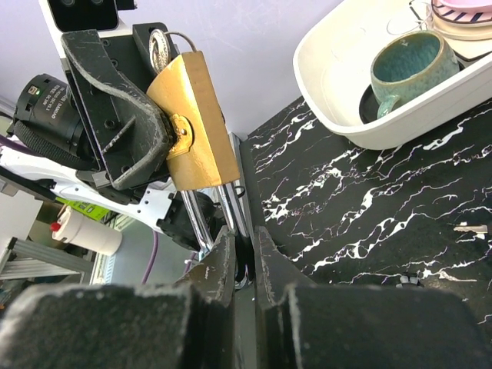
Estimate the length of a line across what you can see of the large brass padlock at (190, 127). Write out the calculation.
Actual size ≈ 4.9 cm
Edge pixels: (170, 62), (209, 186)
Apparent size = √((209 - 170)² + (186 - 62)²) = 130 px
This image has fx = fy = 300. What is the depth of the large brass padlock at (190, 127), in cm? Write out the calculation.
Distance from the camera = focal length × actual size / apparent size = 300 × 4.9 / 130 = 11.3 cm
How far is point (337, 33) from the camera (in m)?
0.58
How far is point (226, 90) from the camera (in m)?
0.68
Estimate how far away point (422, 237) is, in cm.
36.5
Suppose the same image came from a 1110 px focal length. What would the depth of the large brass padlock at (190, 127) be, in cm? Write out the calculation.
Distance from the camera = focal length × actual size / apparent size = 1110 × 4.9 / 130 = 41.8 cm
